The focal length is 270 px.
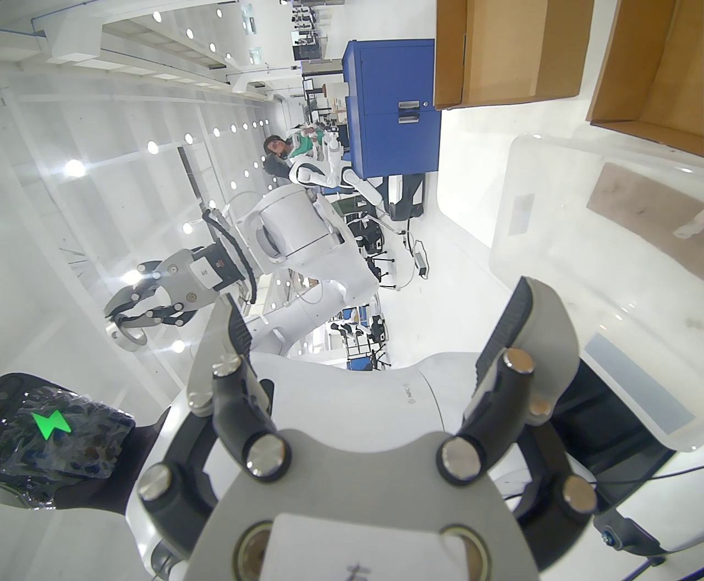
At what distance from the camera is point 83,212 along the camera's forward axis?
111.65 inches

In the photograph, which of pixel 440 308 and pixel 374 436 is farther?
pixel 440 308

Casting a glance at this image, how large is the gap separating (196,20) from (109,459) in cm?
657.8

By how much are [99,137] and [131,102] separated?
891mm

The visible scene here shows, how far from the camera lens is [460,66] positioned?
1.793ft

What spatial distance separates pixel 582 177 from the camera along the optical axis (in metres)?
0.341

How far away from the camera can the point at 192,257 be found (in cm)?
31.2

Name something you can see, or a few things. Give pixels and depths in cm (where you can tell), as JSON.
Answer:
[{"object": "pale sticker", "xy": [522, 213], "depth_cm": 38.1}, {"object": "grey-blue strip", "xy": [638, 390]}]

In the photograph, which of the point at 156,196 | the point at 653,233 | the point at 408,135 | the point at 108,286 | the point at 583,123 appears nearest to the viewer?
the point at 653,233

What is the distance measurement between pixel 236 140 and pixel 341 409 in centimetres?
696.6

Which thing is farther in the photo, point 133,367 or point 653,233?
point 133,367

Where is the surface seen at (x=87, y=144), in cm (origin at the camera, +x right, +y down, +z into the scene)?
(-329.6, -159.0, 288.8)

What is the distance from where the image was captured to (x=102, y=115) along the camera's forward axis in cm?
306.4

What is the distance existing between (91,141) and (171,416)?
14.338ft

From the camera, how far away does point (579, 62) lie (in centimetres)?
30.1

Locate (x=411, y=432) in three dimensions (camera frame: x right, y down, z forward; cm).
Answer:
(7.8, 23.4, 39.0)

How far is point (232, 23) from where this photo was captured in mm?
4891

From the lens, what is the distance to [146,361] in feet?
11.471
